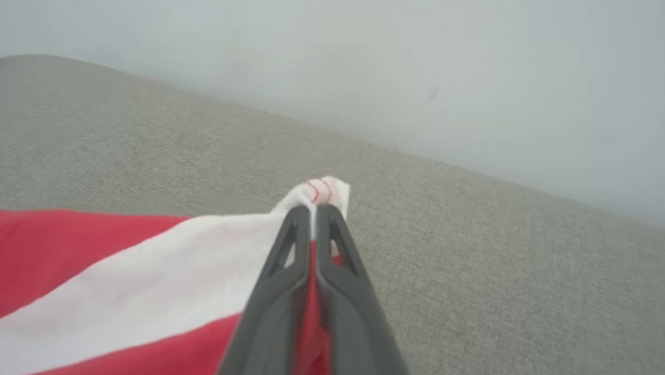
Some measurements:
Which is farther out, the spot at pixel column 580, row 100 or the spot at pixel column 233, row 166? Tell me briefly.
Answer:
Looks like the spot at pixel column 580, row 100.
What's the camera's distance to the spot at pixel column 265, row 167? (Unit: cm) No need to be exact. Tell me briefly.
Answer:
29 centimetres.
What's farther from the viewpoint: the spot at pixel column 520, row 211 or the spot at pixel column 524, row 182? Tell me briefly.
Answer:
The spot at pixel column 524, row 182.
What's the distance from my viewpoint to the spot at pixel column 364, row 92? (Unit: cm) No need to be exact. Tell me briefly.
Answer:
Somewhere near 48 centimetres.
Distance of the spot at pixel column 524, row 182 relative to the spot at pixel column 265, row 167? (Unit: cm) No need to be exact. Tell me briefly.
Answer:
The distance is about 32 centimetres.
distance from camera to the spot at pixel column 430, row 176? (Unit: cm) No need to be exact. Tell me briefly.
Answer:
29 centimetres or so.
